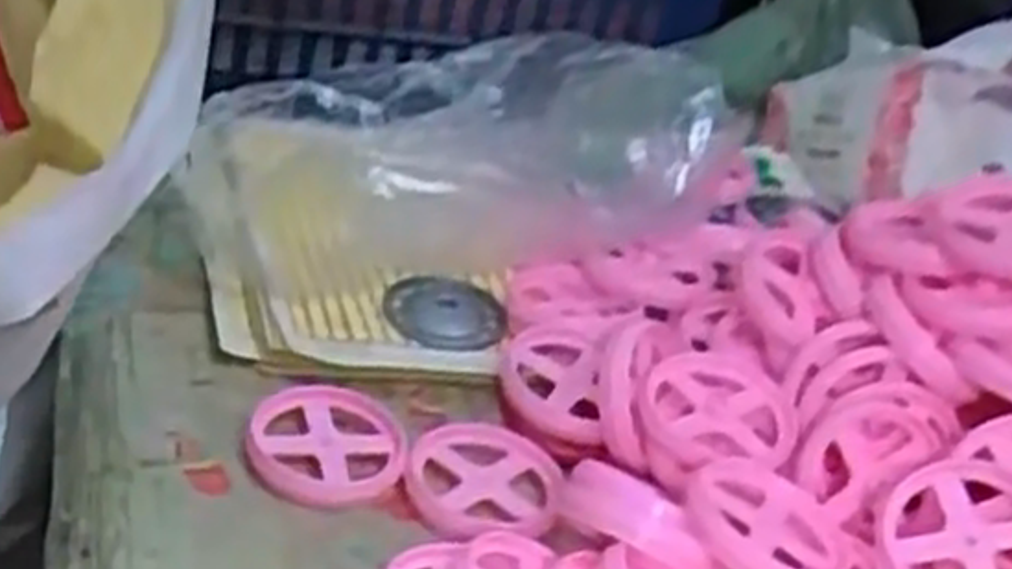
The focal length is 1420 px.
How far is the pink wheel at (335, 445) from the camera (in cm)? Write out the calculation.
Opposite edges: (245, 445), (406, 445)
Real size ≈ 6.6 cm
Size in the image = 406 - 245 = 161 px
Distance = focal length × real size / size in the image = 1420 × 6.6 / 161 = 58.2 cm
